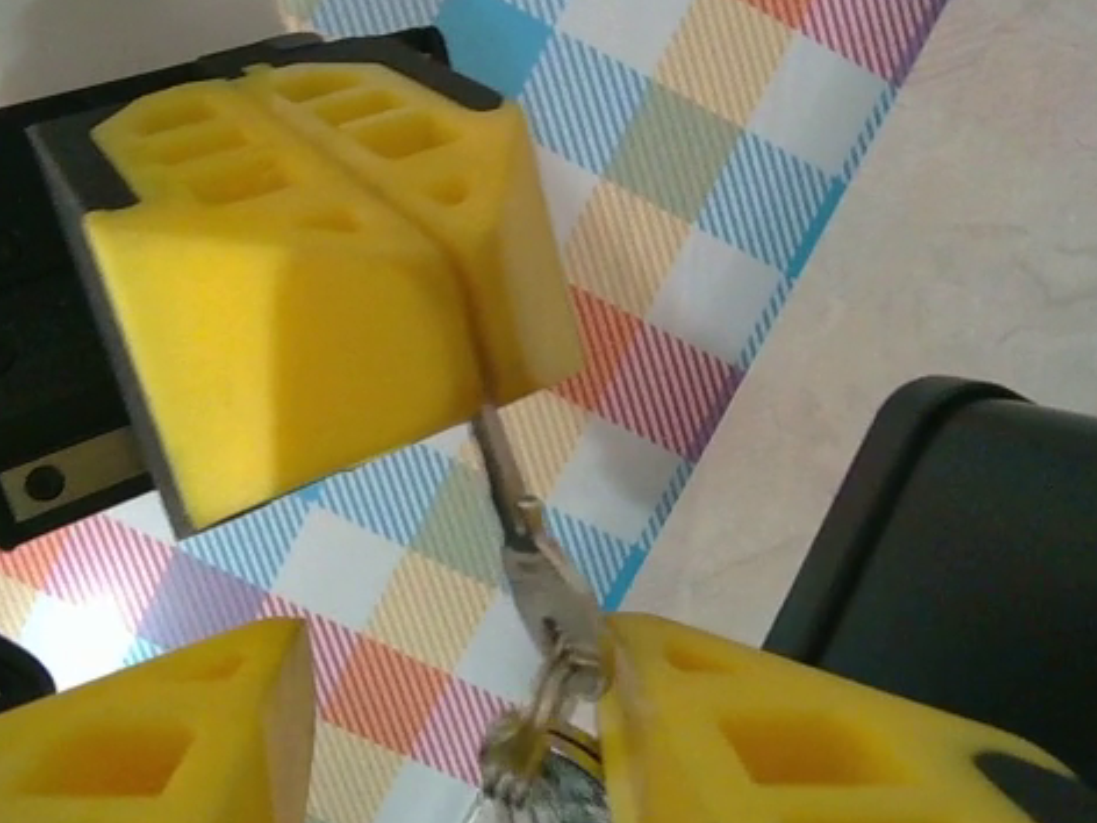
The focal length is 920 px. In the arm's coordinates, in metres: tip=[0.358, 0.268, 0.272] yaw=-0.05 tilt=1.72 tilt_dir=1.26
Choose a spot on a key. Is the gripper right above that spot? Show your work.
Key: pixel (493, 445)
Spot straight below the gripper: (452, 661)
Offset right in the image ~ 0.024 m
Offset up in the image ~ -0.006 m, ignoring height (the point only appears above the landing spot because of the viewpoint)
Image right, in the arm's axes = (cos(yaw), sin(yaw)) = (cos(-0.05), sin(-0.05)) = (0.999, -0.050)
Image up, in the arm's axes = (-sin(yaw), cos(yaw)) = (0.050, 0.999)
Move = offset right * image right + offset up * image up = 0.024 * (0.999, -0.050) + (-0.006) * (0.050, 0.999) = (0.024, -0.007) m
Goal = tip + move = (0.358, 0.268) + (0.024, -0.007) = (0.382, 0.261) m
Distance to move = sqrt(0.024**2 + (-0.007)**2) = 0.025 m
Lined up (within 0.02 m)? 0.025 >= 0.02, so no
